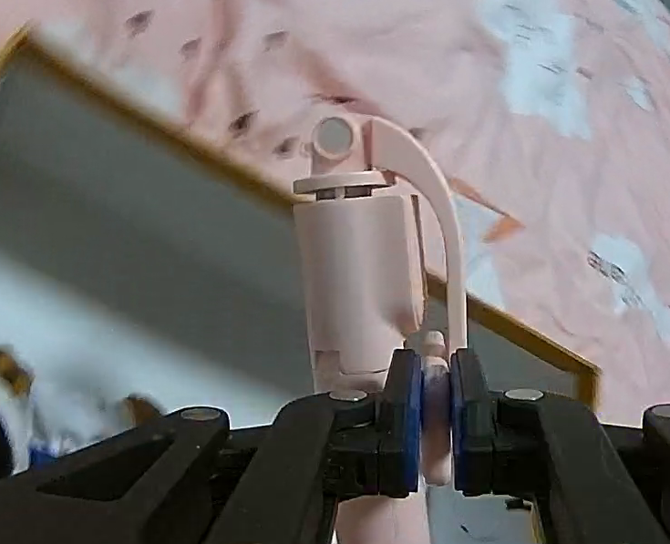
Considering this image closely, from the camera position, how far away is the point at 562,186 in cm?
63.6

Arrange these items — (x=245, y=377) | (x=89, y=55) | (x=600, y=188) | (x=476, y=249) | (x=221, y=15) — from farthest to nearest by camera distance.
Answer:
(x=600, y=188), (x=476, y=249), (x=221, y=15), (x=245, y=377), (x=89, y=55)

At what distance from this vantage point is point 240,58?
0.375 meters

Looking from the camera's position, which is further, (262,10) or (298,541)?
(262,10)

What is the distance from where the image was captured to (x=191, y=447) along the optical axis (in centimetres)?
8.6

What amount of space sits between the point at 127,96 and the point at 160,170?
0.042m

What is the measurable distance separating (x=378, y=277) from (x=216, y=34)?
288 mm

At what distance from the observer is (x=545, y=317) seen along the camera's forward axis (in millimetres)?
485

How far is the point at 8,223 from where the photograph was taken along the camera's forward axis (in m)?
0.294

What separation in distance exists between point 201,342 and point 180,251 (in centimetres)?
4.6

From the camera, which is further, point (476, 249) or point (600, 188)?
point (600, 188)

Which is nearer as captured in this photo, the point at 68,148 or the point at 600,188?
the point at 68,148

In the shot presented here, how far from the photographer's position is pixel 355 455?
0.098m

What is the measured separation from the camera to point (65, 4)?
282mm

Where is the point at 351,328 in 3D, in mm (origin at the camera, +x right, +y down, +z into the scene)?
(3, 12, 140)

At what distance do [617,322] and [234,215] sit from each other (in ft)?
1.429

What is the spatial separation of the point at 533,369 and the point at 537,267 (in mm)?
200

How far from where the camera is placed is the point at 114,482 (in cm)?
8.1

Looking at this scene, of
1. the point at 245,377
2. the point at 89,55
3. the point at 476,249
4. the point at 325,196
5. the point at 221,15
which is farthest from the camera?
the point at 476,249

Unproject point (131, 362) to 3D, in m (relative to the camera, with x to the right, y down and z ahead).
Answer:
(-0.097, 0.044, 0.312)

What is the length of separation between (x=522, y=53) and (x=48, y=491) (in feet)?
2.258

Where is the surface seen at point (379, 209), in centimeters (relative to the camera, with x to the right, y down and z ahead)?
(0.9, -1.3, 13.9)

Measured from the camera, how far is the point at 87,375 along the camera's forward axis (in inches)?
11.73
